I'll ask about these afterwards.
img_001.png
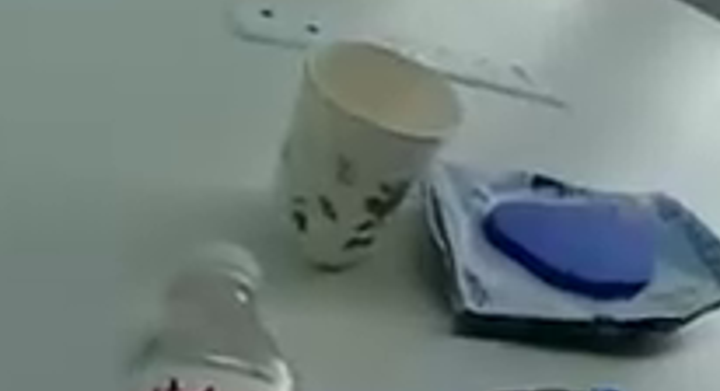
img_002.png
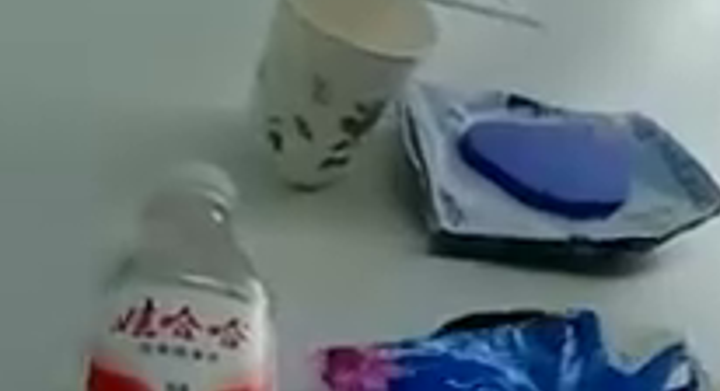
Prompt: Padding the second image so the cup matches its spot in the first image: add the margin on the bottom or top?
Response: Top

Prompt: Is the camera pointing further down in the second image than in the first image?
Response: Yes

